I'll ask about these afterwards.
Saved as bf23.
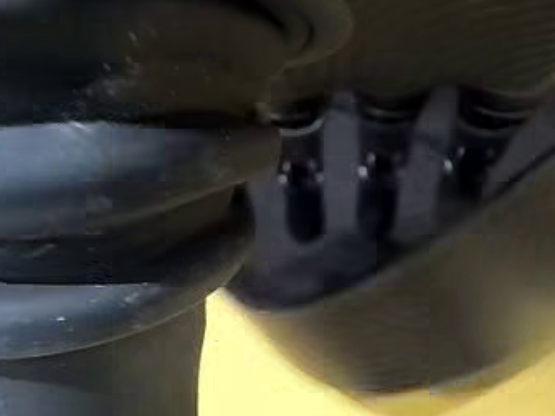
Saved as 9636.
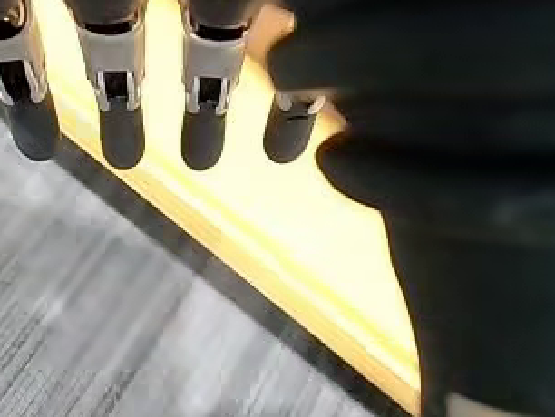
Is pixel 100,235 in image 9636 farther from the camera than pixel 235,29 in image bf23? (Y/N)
Y
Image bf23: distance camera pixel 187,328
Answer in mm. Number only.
61
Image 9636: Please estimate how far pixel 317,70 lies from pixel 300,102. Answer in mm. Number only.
74
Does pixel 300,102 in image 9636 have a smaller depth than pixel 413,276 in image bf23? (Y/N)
N
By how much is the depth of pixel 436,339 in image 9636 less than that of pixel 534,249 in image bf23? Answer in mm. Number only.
24
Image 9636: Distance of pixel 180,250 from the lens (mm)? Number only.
608
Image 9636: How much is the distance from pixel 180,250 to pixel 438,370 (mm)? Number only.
553
